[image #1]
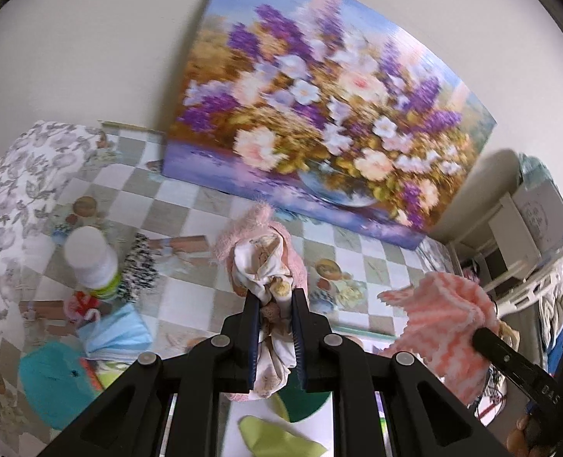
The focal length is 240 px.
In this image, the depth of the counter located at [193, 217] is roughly 36.0 cm.
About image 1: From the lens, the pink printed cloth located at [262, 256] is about 11.7 cm away.
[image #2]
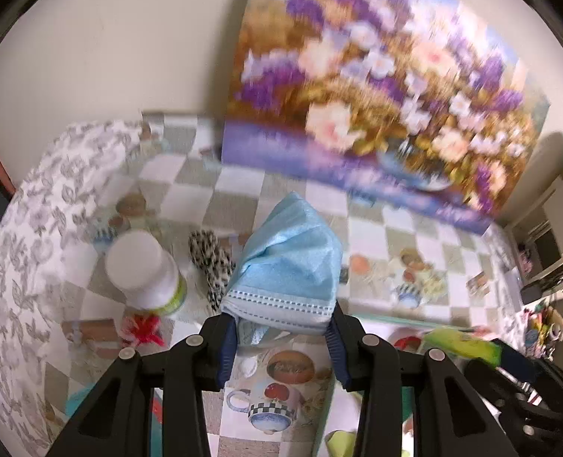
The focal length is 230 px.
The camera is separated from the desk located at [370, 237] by 32.4 cm.
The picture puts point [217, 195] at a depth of 31.2 cm.
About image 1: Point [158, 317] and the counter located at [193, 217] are 16.8 cm apart.
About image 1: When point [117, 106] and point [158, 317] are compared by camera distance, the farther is point [117, 106].
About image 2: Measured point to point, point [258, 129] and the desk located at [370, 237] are 22.7 cm apart.
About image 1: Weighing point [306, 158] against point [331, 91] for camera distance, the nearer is point [331, 91].
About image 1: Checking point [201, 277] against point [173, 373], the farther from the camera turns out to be point [201, 277].
